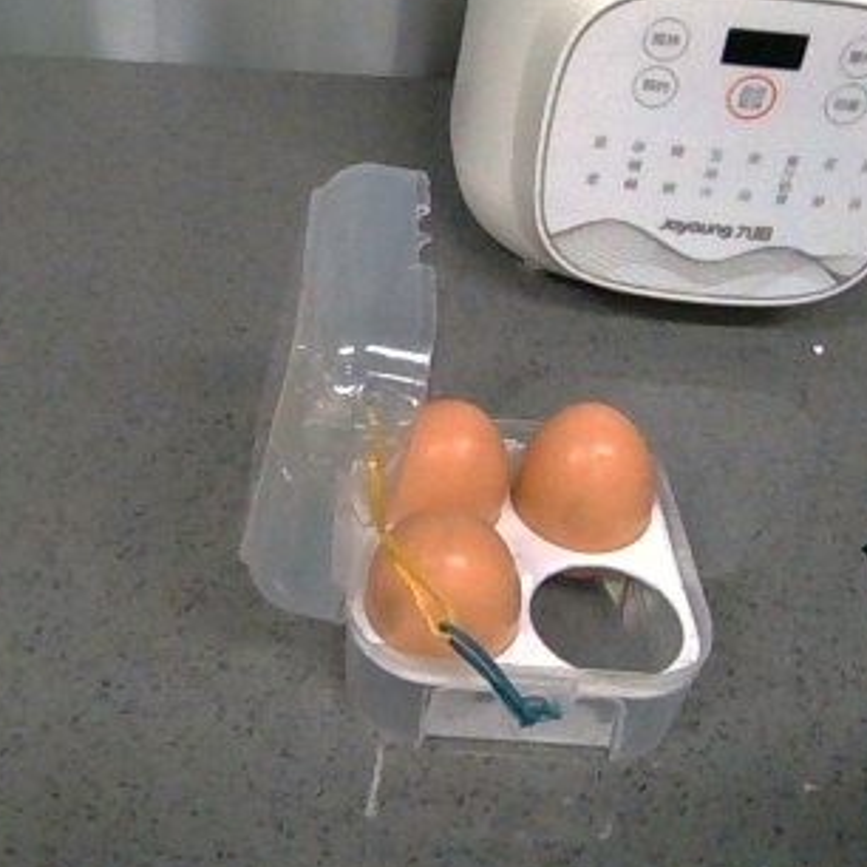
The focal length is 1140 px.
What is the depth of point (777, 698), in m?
0.323
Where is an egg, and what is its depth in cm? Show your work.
Position in the image: (585, 491)
Opposite edges: (583, 403), (583, 551)
Size in pixels = 551 - 403 = 148 px
Physical size ≈ 4.5 cm
Depth = focal length * physical size / size in pixels = 1140 * 4.5 / 148 = 34.7 cm
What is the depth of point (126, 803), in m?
0.286
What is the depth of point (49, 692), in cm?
31.5
